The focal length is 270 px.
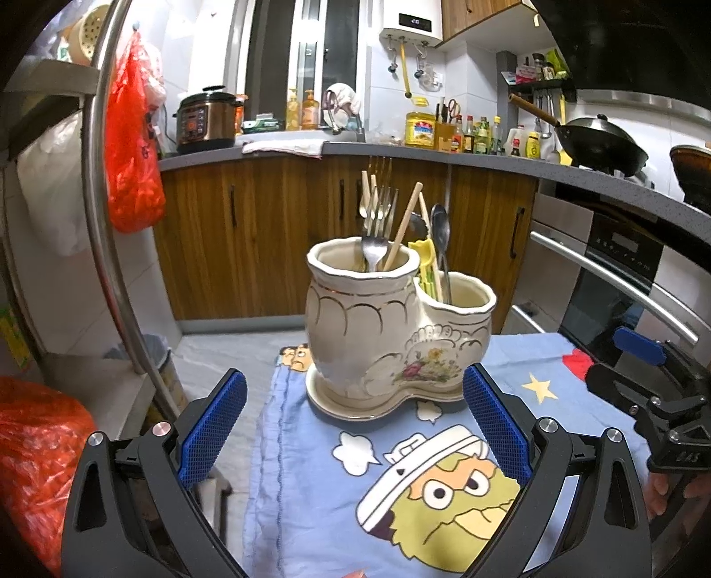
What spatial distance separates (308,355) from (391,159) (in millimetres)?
862

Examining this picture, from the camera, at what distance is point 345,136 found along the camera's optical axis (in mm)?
1242

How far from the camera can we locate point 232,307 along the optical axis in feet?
3.590

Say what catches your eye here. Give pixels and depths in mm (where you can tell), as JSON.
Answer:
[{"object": "metal spoon", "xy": [441, 236], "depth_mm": 268}, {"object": "blue cartoon cloth", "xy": [338, 503], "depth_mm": 165}, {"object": "cream ceramic double-pot utensil holder", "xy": [391, 338], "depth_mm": 192}, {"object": "steel shelf pole", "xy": [100, 187]}]

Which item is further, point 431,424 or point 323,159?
point 323,159

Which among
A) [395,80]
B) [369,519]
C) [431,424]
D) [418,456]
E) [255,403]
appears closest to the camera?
[369,519]

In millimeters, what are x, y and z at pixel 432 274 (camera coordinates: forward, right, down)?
(264, 76, -19)

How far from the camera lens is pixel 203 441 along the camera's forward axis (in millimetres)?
68

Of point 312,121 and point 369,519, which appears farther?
point 312,121

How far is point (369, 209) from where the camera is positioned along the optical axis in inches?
8.90

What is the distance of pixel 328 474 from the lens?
0.189 m

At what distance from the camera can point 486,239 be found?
0.824m

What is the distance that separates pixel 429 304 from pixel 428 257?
0.067 meters

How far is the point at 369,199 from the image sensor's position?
8.89 inches

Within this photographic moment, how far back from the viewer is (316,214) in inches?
38.72

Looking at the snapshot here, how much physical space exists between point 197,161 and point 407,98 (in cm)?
118.7

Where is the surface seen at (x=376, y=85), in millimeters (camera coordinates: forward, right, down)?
(1231, 117, -1189)

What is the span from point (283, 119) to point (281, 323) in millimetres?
1141
